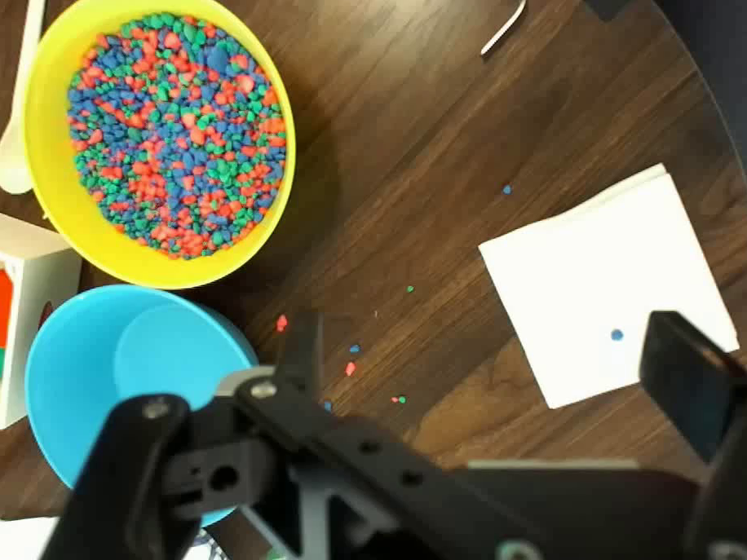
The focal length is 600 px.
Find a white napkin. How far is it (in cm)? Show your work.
Pixel: (604, 263)
Opposite edges: (517, 332), (703, 254)
Size in the image = √((703 - 517)² + (332 - 254)²) = 202 px
True size ≈ 12.0 cm
Distance = focal length · true size / size in the image = 600 · 12.0 / 202 = 35.6 cm
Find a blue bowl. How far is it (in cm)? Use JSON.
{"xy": [130, 342], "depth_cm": 45.1}
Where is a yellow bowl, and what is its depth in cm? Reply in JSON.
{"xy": [122, 2], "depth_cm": 34.2}
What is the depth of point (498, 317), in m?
0.396
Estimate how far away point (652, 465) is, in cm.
39.8
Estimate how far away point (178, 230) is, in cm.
39.0
